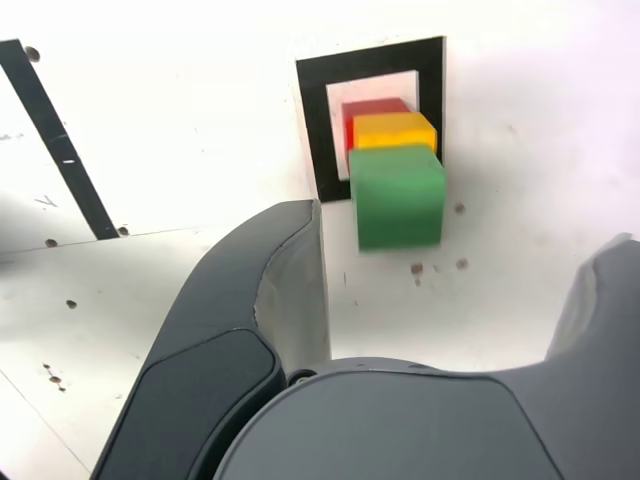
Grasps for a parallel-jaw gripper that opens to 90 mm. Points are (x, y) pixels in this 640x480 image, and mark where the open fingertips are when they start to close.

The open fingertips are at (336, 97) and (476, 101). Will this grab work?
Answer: No

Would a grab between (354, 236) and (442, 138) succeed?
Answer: Yes

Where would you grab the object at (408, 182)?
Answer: [[329, 187], [449, 175]]

